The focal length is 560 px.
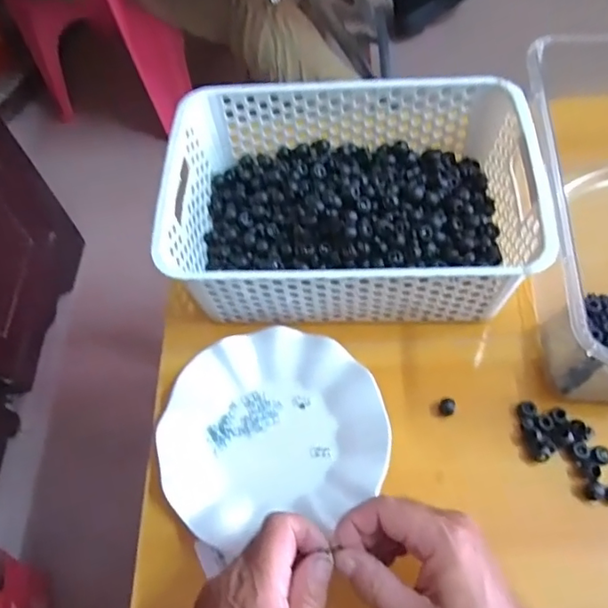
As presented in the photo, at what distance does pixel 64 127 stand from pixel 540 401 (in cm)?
130.3

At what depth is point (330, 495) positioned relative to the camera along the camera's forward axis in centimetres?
43.4

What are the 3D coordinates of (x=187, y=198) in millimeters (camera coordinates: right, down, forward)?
(-107, -96, 509)

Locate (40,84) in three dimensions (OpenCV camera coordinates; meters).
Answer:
(-0.671, -0.558, 1.417)

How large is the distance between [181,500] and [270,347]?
145 mm

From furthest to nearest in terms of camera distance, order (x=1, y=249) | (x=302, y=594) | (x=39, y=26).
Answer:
1. (x=39, y=26)
2. (x=1, y=249)
3. (x=302, y=594)

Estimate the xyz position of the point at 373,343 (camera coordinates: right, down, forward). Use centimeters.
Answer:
(6.3, 3.6, 50.2)

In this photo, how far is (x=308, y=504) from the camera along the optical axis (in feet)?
1.425

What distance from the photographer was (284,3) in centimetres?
100.8

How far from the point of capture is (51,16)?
118.0cm

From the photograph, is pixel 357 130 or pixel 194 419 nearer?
pixel 194 419

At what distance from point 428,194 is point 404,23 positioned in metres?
1.061

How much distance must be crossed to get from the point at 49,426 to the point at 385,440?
29.98 inches

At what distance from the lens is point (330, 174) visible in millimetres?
532

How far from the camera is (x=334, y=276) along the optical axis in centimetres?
43.0

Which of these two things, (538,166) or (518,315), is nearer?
(538,166)

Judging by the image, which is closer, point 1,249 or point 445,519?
point 445,519

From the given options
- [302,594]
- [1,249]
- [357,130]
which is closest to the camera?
[302,594]

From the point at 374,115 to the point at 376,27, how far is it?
0.988 m

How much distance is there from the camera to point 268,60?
3.446 ft

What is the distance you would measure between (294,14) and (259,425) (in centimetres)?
83.8

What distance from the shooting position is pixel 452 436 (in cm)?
46.7

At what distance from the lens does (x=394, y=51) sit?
141.1 cm
